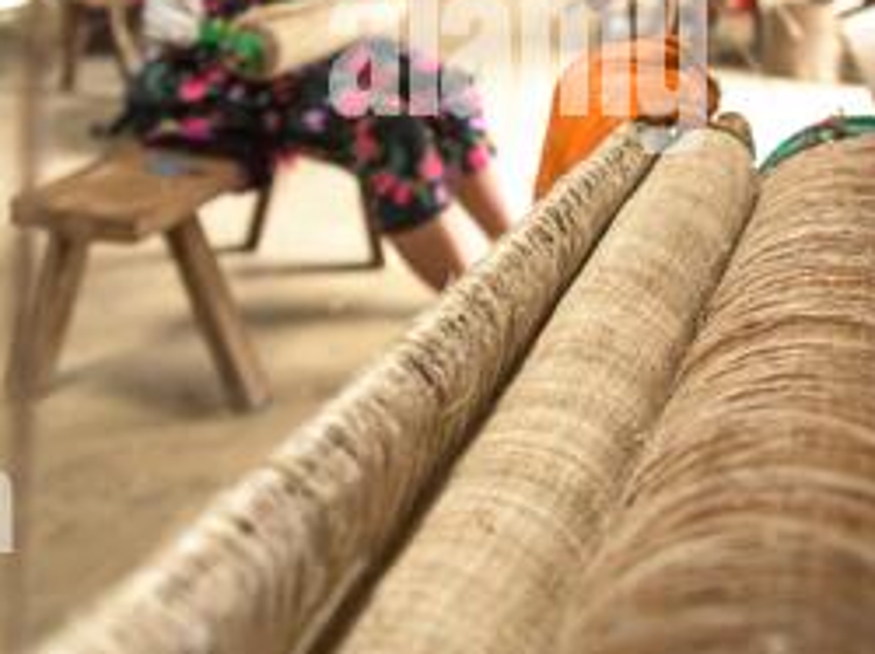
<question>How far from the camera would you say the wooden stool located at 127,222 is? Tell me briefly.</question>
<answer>It's about 2.88 m away.</answer>
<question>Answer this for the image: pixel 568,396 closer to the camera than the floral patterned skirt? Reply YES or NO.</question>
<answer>YES</answer>
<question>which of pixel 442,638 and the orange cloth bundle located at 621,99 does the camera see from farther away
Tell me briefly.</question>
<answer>I think the orange cloth bundle located at 621,99.</answer>
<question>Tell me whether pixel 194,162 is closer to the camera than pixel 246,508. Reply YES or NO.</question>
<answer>NO</answer>
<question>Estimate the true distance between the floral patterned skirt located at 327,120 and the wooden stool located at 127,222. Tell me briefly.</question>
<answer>Roughly 0.40 m in a straight line.</answer>
